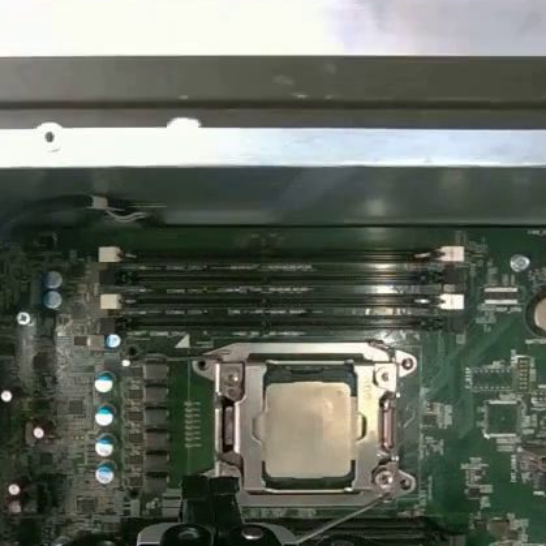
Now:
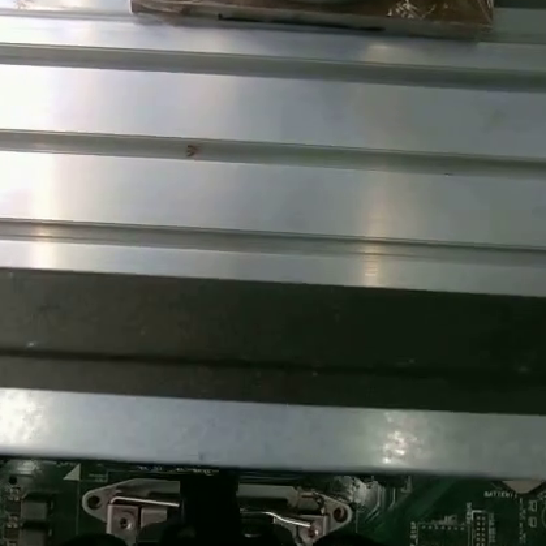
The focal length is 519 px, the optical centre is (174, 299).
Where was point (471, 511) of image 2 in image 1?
[515, 356]
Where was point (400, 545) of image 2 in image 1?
[456, 389]
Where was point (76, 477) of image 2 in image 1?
[186, 345]
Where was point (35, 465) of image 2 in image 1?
[151, 337]
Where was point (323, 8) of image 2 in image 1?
out of view
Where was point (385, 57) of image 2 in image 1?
out of view
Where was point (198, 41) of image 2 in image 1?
out of view
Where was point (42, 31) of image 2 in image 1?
out of view
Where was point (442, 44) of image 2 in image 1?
out of view
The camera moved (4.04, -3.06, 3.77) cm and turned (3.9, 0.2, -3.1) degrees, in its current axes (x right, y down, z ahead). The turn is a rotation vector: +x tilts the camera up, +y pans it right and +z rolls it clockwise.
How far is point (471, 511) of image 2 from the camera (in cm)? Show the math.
Same point in image 1: (515, 356)
Lens distortion: small
Corrected for the turn = (515, 356) rotated by (-3.9, -0.2, 3.1) degrees = (512, 410)
Shift in y = 410 − 511 = -101 px
Pixels from centre = 410 − 299 = 111 px
Depth = (focal length × move down − pixels from centre × move ahead) ÷ shift = (519 × (-3.06) − 111 × 3.77) ÷ (-101) = (-1588.14 − 418.47) ÷ (-101) = -2006.61 ÷ (-101) = 19.9 cm
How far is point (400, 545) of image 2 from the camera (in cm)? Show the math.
Same point in image 1: (456, 389)
Lens distortion: small
Corrected for the turn = (456, 389) rotated by (-3.9, -0.2, 3.1) degrees = (452, 441)
Shift in y = 441 − 545 = -104 px
Pixels from centre = 441 − 299 = 142 px
Depth = (focal length × move down − pixels from centre × move ahead) ÷ shift = (519 × (-3.06) − 142 × 3.77) ÷ (-104) = (-1588.14 − 535.34) ÷ (-104) = -2123.48 ÷ (-104) = 20.4 cm
